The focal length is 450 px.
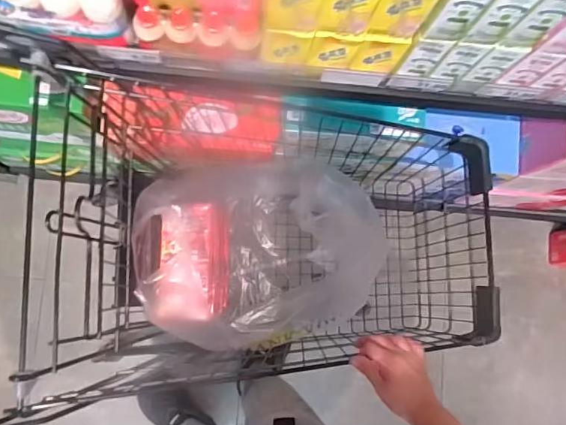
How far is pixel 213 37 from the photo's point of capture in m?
0.64

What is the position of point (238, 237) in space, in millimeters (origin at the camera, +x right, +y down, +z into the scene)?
(-97, 55, 946)

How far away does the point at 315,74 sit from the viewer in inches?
27.94

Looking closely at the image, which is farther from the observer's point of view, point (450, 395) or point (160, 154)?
point (450, 395)

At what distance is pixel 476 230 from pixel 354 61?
0.32m

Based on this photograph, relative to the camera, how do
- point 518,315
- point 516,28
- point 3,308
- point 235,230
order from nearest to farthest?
1. point 516,28
2. point 235,230
3. point 3,308
4. point 518,315

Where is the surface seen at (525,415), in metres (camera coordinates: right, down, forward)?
(0.727, 0.618, 1.395)

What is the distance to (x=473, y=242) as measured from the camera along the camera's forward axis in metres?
0.75

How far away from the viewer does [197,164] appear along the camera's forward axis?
3.094 feet

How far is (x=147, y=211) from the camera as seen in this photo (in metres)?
0.69

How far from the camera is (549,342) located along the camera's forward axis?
1.44m

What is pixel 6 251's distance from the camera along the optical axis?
4.262 ft

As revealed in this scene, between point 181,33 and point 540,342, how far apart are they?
1384mm

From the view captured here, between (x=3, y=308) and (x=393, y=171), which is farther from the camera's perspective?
(x=3, y=308)

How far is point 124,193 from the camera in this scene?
2.290ft

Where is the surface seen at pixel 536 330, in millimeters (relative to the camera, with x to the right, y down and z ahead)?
(772, 366, 1440)

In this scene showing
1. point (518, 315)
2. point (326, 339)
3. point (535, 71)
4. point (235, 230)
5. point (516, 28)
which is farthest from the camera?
point (518, 315)

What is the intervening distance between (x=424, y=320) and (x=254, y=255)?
361 mm

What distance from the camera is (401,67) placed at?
688 millimetres

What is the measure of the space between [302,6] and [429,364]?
1133 mm

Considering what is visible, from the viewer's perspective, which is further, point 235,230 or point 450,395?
point 450,395

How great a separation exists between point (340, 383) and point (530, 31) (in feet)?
3.49

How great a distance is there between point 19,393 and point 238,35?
1.747ft
